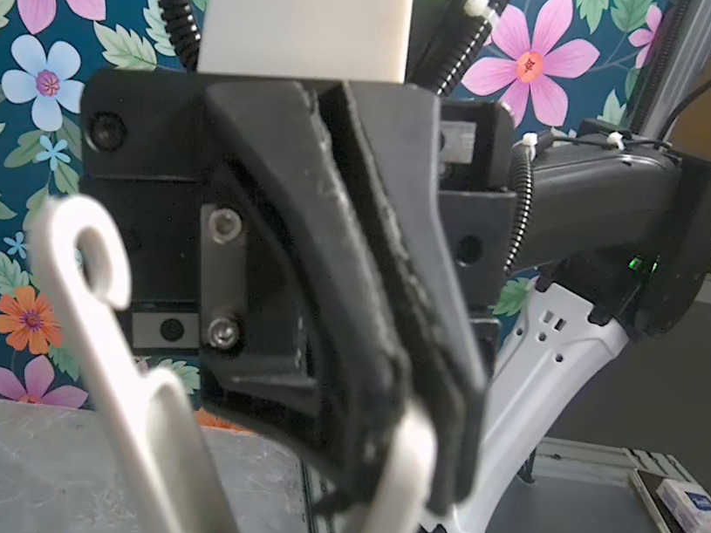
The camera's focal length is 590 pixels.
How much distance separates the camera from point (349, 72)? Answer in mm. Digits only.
125

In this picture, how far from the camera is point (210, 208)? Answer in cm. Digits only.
11.6

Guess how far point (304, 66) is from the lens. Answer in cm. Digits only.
12.3

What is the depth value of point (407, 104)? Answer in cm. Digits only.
11.4

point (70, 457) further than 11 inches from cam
yep

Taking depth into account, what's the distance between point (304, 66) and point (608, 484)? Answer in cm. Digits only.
90.0

